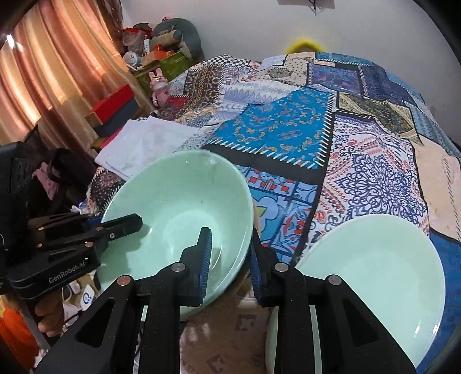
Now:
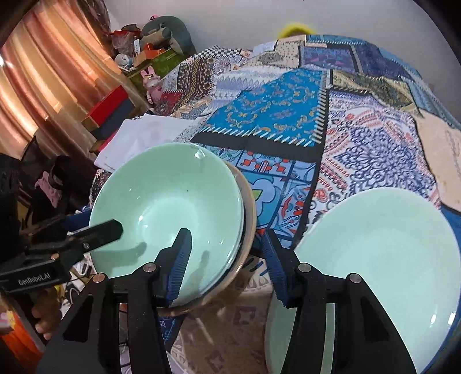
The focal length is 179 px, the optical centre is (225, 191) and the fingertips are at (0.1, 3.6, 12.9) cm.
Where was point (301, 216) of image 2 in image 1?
[301, 235]
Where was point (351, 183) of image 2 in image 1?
[349, 207]
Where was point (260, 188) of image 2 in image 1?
[264, 205]
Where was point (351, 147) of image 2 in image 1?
[351, 173]
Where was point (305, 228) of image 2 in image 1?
[304, 246]
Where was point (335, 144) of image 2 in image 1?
[337, 169]
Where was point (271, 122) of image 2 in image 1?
[278, 142]
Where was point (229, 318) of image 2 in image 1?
[231, 324]
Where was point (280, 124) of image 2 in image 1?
[286, 144]
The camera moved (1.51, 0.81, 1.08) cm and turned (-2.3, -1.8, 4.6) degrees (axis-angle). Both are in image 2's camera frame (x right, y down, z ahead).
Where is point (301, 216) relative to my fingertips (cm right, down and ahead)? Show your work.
Same point in image 1: (301, 235)
Lens distortion: small
Corrected for the turn = (301, 235) rotated by (2.3, 1.8, -4.6) degrees = (310, 222)
Parallax in x = 310 − 301 = 9 px, too small to triangulate
Estimated depth ≈ 15.1 cm
Right of the camera ≈ 7.0 cm
Down from the camera ≈ 2.3 cm
From the fingertips = (right, down, depth) − fingertips = (7.0, 2.3, 15.1) − (0.1, 3.6, 12.9) = (6.9, -1.3, 2.2) cm
Between the fingers? no
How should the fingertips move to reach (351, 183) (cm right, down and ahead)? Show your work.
Same point in image 1: (349, 207)
Lens distortion: too large to triangulate
Estimated depth ≈ 14.0 cm
Right of the camera ≈ 12.1 cm
Down from the camera ≈ -0.8 cm
From the fingertips = (right, down, depth) − fingertips = (12.1, -0.8, 14.0) − (0.1, 3.6, 12.9) = (12.0, -4.4, 1.1) cm
Between the fingers? no
